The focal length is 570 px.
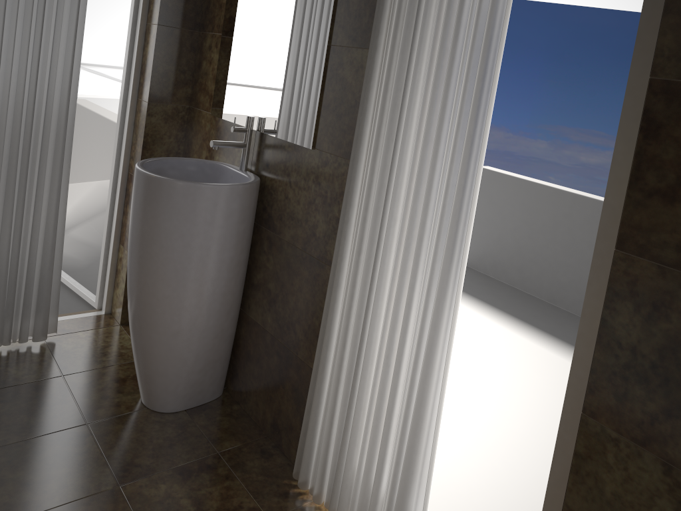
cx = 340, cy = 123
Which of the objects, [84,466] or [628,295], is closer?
[628,295]

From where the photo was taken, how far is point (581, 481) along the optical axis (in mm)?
1203

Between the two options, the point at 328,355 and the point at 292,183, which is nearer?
the point at 328,355

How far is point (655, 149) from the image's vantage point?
1132mm

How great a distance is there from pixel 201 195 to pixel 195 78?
93 centimetres

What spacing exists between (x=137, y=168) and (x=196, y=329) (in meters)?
0.60

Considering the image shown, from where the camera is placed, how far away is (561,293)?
3.97 m

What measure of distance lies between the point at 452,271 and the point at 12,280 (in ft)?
6.13

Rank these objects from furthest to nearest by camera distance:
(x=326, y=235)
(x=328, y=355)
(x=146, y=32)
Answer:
(x=146, y=32), (x=326, y=235), (x=328, y=355)

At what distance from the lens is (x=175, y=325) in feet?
6.57

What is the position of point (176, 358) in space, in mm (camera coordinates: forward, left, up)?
(2045, 583, -836)

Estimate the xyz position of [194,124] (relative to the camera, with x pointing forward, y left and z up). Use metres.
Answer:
(2.70, 0.69, 0.00)

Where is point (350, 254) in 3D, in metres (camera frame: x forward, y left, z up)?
(1.75, -0.03, -0.40)

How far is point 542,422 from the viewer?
2510 mm

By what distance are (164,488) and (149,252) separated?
2.35ft

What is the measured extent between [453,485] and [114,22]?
249 centimetres

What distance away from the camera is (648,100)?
115 cm

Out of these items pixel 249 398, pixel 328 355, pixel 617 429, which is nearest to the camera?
pixel 617 429

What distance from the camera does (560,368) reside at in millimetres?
3045

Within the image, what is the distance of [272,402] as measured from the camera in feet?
6.82

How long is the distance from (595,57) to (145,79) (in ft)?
46.3

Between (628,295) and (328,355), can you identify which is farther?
(328,355)

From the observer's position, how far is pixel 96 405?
6.92 feet
